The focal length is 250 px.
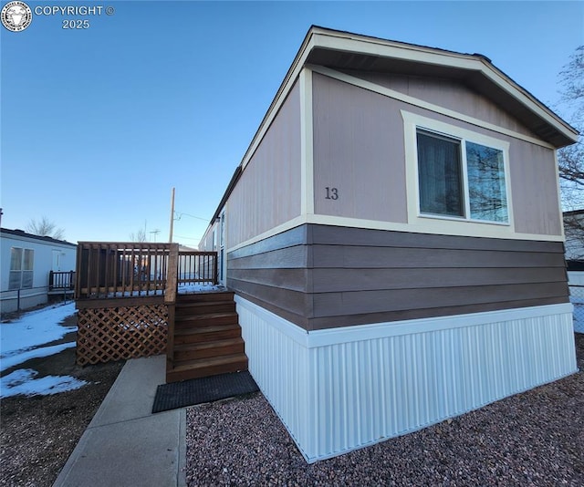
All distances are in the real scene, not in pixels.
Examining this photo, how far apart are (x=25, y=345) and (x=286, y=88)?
752cm

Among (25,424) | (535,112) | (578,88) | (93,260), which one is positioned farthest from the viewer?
(578,88)

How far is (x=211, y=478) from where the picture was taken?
197 centimetres

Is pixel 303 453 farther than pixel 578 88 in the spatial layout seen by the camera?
No

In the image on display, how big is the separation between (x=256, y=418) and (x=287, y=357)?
0.87 m

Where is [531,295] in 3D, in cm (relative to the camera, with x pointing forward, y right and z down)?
(369, 355, 78)

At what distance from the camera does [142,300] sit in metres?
4.82

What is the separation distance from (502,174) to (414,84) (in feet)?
6.39

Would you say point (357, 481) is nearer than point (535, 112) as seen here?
Yes

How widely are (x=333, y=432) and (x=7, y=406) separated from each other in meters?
4.00

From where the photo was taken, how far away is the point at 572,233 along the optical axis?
7945 millimetres

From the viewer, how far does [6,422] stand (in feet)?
9.04

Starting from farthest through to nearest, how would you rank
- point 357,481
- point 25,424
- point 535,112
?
1. point 535,112
2. point 25,424
3. point 357,481

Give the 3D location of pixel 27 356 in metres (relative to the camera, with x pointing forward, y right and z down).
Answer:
(4.79, -5.09, 2.17)

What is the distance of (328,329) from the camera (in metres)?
2.27

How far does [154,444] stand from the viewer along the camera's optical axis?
237 centimetres

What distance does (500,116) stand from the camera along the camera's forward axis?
3.79 metres

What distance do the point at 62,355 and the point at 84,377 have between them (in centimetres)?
151

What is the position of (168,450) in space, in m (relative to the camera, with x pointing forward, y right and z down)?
(2.29, -1.14, 1.90)

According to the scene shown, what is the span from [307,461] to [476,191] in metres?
3.76

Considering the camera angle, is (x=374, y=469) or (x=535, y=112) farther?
(x=535, y=112)

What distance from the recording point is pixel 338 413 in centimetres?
224

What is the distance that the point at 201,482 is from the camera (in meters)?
1.92
